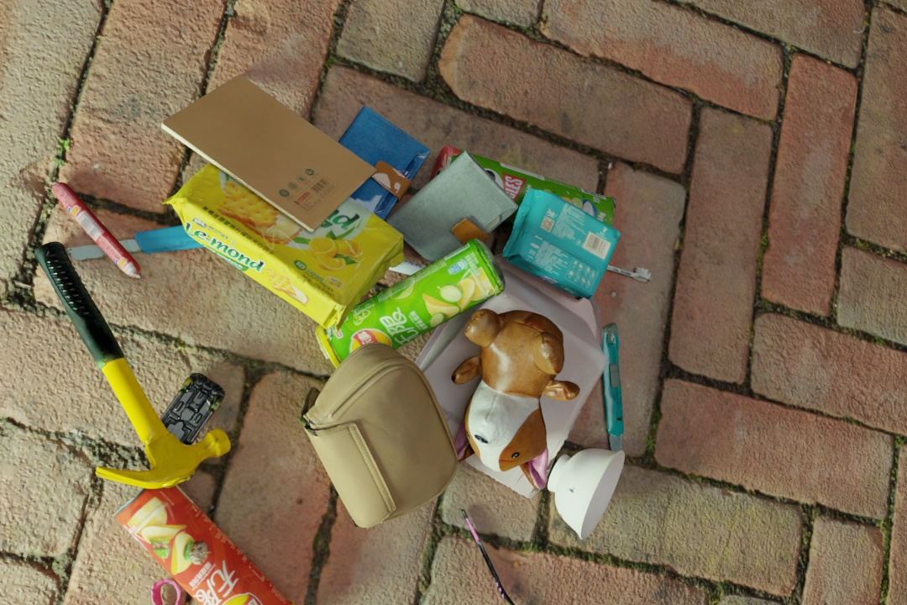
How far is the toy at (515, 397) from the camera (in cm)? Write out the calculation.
Edges: (533, 312), (534, 488)
Actual size ≈ 19.8 cm
Size in the image = √((534 - 533)² + (488 - 312)²) = 176 px
Focal length ≈ 770 px
Distance from the camera = focal length · actual size / size in the image = 770 · 19.8 / 176 = 86.6 cm
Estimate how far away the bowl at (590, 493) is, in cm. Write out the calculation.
Edges: (586, 448), (586, 538)
Actual size ≈ 11.1 cm
Size in the image = 538 - 448 = 90 px
Distance from the camera = focal length · actual size / size in the image = 770 · 11.1 / 90 = 95.0 cm
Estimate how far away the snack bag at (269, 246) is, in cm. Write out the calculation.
Edges: (198, 171), (372, 288)
Actual size ≈ 23.8 cm
Size in the image = √((372 - 198)² + (288 - 171)²) = 210 px
Distance from the camera = focal length · actual size / size in the image = 770 · 23.8 / 210 = 87.3 cm
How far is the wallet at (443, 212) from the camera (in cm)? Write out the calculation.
Edges: (406, 246), (489, 175)
Actual size ≈ 13.3 cm
Size in the image = √((489 - 406)² + (246 - 175)²) = 109 px
Distance from the camera = focal length · actual size / size in the image = 770 · 13.3 / 109 = 94.0 cm
